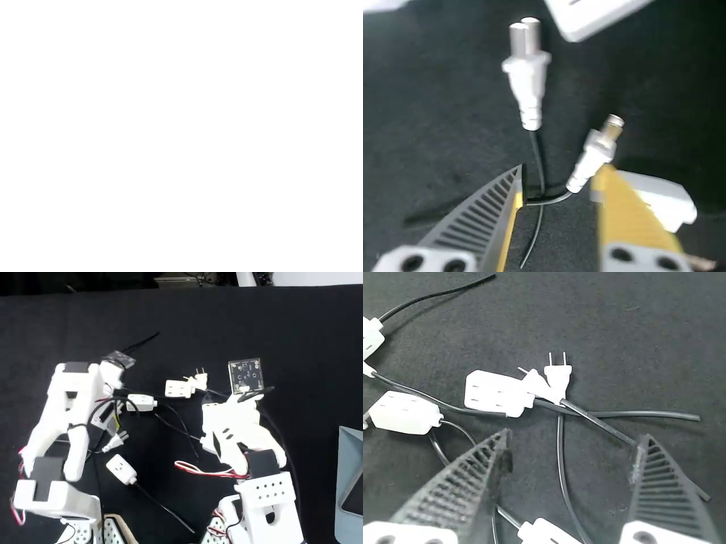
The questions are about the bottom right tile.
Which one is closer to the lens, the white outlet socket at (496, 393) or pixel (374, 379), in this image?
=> The white outlet socket at (496, 393)
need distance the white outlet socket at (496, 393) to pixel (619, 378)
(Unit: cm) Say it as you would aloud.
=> Eleven centimetres
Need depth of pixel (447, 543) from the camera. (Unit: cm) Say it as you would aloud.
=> Seven centimetres
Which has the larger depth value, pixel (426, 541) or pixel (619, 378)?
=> Pixel (619, 378)
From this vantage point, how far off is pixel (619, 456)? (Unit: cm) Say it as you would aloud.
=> Twenty-three centimetres
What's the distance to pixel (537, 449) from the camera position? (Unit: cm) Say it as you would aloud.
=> Twenty-four centimetres
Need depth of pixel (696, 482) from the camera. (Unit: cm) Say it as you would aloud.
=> Twenty-two centimetres
